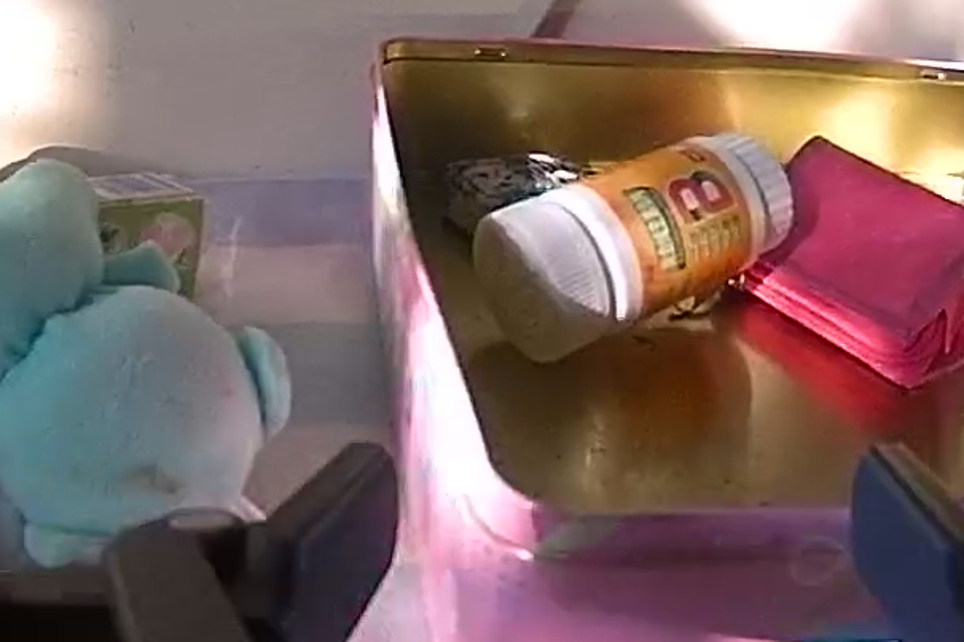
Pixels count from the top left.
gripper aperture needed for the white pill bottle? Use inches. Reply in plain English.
The white pill bottle is roughly 1.9 inches across.
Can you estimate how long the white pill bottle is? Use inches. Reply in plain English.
Tip to tip, the white pill bottle measures about 4.5 inches.
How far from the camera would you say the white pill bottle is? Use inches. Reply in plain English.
From where the picture was taken, the white pill bottle is about 14.2 inches away.
